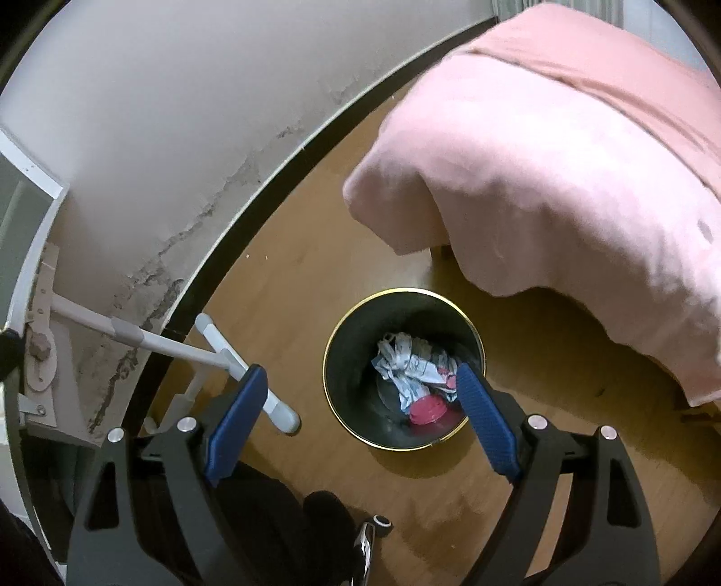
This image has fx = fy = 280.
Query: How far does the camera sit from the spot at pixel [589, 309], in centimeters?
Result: Roughly 30.6 centimeters.
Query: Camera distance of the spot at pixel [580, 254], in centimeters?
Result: I'd estimate 23.1 centimeters.
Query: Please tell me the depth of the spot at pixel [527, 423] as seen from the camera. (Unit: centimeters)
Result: 6.8 centimeters, roughly.
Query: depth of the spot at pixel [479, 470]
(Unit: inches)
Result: Roughly 18.9 inches.
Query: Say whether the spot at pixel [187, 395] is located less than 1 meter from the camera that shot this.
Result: yes
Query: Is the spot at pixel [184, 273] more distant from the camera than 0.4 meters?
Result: yes
